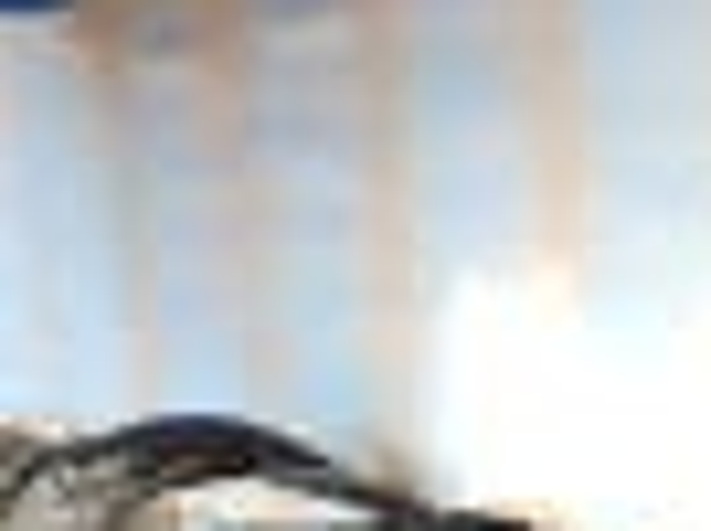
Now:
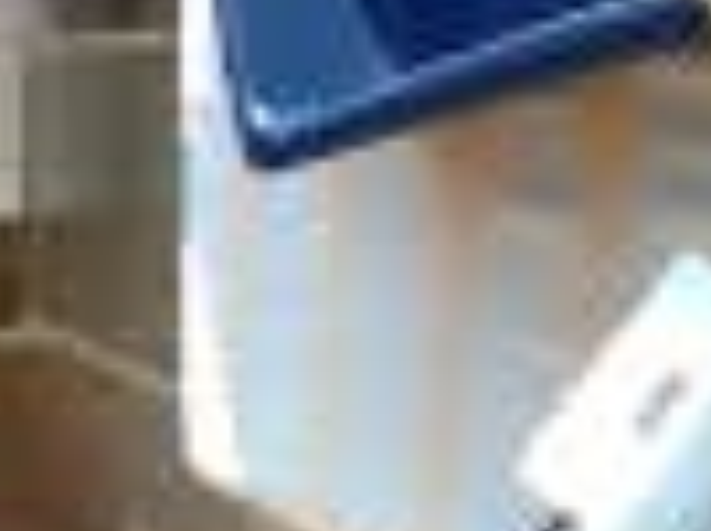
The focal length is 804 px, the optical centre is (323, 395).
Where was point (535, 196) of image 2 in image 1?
[166, 44]
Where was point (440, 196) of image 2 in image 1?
[87, 69]
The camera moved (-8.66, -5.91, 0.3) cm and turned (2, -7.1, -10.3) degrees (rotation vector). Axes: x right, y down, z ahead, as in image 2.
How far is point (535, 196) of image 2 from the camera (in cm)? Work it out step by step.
Same point in image 1: (166, 44)
Lens distortion: too large to triangulate
Depth by eye ≈ 32.4 cm
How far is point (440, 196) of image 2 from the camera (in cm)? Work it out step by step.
Same point in image 1: (87, 69)
Lens distortion: too large to triangulate
Depth by eye ≈ 35.2 cm
